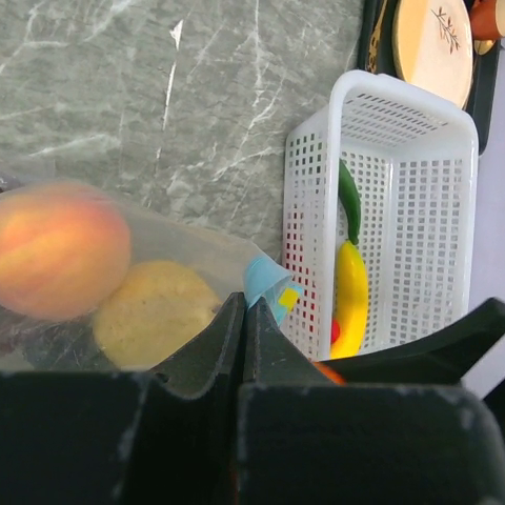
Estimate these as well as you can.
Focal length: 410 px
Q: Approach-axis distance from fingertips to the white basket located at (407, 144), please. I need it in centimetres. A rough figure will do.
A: 36 cm
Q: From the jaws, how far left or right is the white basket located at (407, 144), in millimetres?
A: 179 mm right
